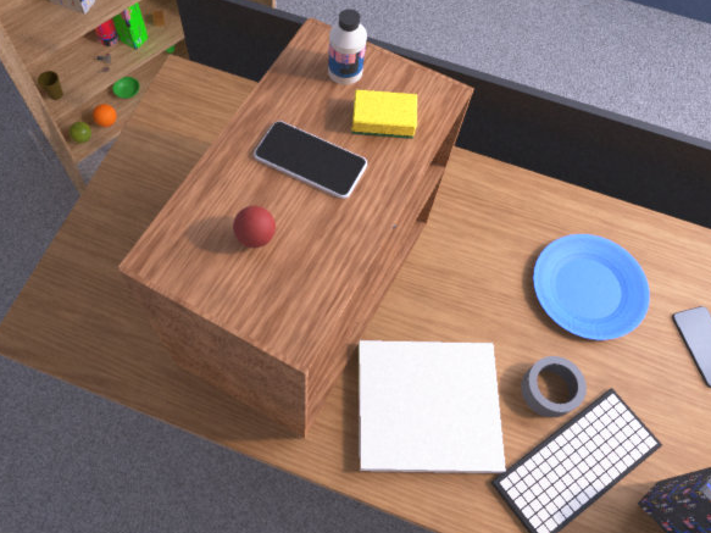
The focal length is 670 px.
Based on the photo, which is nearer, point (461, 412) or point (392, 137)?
point (392, 137)

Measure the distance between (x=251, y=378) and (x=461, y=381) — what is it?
431mm

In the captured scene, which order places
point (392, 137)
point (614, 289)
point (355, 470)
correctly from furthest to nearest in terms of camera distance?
point (614, 289), point (355, 470), point (392, 137)

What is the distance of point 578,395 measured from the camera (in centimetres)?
124.1

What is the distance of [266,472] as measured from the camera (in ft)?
6.365

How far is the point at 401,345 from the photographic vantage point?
1.277 metres

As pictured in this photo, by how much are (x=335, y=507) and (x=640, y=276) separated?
1065mm

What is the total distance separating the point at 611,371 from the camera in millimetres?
1317

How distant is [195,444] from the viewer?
6.425 feet

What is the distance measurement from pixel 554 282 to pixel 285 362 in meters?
0.742

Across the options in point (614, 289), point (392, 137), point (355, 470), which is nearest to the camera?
point (392, 137)

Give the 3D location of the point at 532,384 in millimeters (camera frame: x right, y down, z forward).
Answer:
(324, 217, 1244)

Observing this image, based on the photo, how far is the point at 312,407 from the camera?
1236 millimetres

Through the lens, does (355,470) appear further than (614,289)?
No

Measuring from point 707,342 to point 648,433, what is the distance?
0.789ft

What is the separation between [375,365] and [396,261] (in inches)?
9.25

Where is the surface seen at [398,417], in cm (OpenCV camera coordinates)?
(7.7, 27.5, 121.8)

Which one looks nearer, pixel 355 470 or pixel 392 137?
pixel 392 137

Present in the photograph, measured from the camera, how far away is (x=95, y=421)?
6.444 ft

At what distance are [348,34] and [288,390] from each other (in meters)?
0.516

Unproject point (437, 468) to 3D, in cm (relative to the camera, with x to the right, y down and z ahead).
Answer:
(14.4, 35.8, 118.4)

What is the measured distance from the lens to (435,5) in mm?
2772

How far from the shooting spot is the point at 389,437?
3.942ft
